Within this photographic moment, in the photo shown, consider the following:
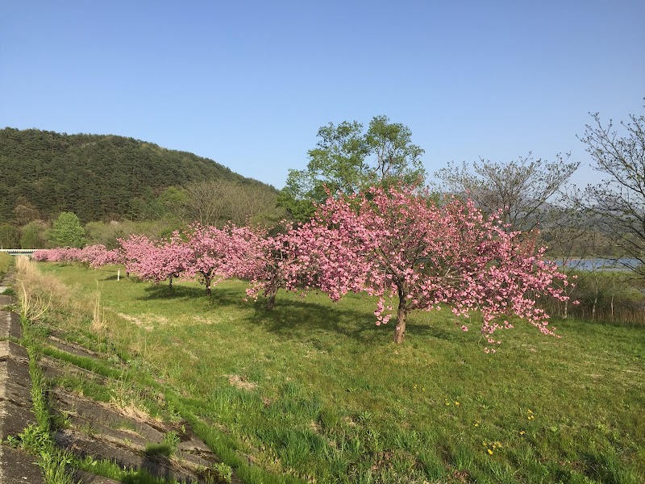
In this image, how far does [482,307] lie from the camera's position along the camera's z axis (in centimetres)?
1376

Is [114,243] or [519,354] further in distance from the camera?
[114,243]

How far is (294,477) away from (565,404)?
8171 millimetres

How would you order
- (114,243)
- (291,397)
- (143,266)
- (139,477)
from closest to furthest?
(139,477) < (291,397) < (143,266) < (114,243)

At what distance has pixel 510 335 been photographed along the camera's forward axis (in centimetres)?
1761

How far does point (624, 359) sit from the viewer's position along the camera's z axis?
13.9 meters

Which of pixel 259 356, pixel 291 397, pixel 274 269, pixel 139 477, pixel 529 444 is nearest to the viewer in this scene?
pixel 139 477

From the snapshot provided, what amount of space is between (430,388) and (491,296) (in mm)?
5259

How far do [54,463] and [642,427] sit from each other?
1110cm

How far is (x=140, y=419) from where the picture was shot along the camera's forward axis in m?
5.65

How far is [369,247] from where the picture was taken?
44.6 feet

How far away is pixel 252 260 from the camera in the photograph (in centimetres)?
1984

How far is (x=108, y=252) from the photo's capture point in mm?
52938

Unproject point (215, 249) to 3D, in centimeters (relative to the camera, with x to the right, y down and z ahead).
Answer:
(-762, 55, 2466)

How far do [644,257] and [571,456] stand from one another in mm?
21217

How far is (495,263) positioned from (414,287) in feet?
11.8

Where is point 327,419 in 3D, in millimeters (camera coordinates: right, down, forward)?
(117, 3969, 7719)

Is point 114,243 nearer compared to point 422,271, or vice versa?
point 422,271

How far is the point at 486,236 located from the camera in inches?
563

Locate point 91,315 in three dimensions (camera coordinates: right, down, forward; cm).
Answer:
(-966, 305, 1445)

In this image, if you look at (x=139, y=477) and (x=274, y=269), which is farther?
(x=274, y=269)

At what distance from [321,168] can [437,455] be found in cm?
4244

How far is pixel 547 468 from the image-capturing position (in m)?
6.34
